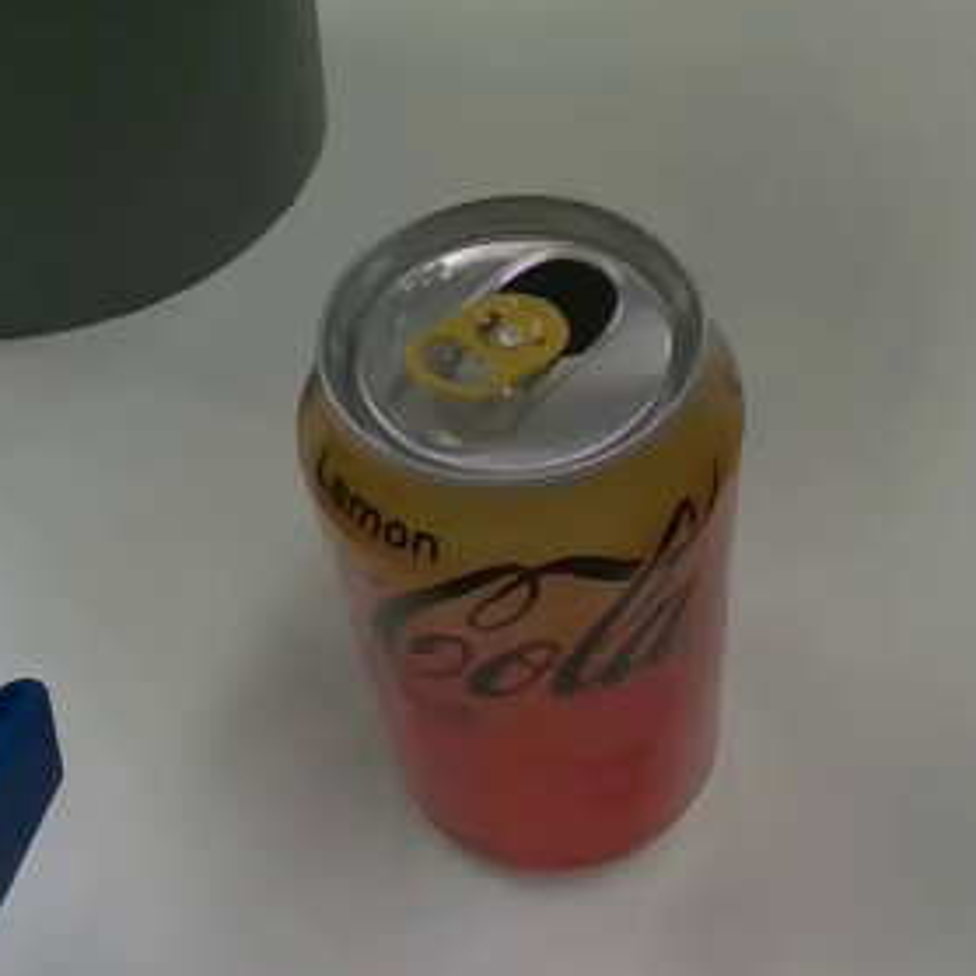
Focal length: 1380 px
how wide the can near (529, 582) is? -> 6.1 cm.
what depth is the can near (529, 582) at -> 18.4 cm.
